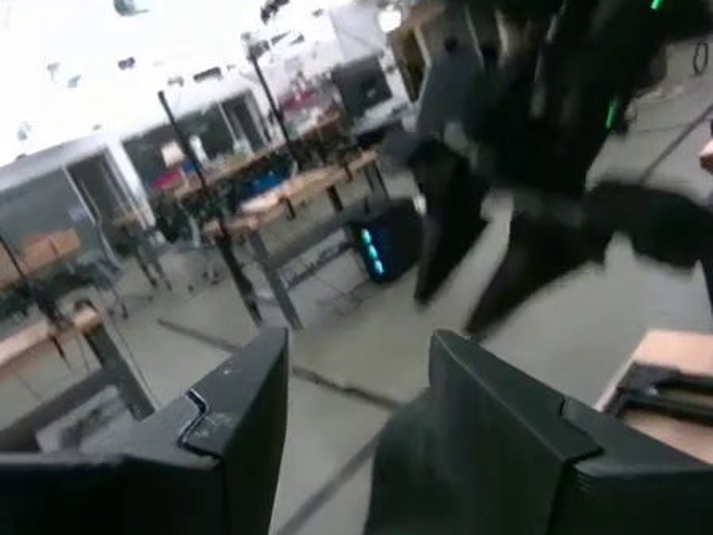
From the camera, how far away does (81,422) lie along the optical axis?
2.86 meters

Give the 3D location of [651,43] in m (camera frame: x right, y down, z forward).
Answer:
(0.148, -0.112, 0.267)

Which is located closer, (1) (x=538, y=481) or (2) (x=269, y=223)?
(1) (x=538, y=481)

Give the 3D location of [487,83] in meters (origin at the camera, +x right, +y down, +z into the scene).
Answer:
(0.060, -0.085, 0.242)

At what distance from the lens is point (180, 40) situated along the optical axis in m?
4.35

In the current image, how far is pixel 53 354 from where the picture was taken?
8.393 feet

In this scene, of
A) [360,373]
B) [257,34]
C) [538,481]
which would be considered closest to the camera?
[538,481]

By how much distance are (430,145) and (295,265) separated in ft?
11.28

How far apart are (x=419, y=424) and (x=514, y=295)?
0.303 feet

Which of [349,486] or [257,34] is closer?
[349,486]

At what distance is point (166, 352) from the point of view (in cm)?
413.0

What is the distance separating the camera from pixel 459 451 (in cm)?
9.3

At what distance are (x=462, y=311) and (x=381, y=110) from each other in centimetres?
185.0

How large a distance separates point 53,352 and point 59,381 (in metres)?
0.47

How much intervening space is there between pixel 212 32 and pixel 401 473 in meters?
4.85

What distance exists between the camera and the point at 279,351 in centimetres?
9.2

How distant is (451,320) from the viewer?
293.9 centimetres

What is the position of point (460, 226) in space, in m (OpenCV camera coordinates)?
(0.063, -0.025, 0.319)

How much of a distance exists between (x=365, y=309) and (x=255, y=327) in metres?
0.94

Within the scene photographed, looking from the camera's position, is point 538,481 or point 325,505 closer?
point 538,481

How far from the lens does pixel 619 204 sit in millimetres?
231

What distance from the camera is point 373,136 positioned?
3993 mm

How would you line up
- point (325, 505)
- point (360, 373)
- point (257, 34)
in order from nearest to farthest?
point (325, 505) < point (360, 373) < point (257, 34)
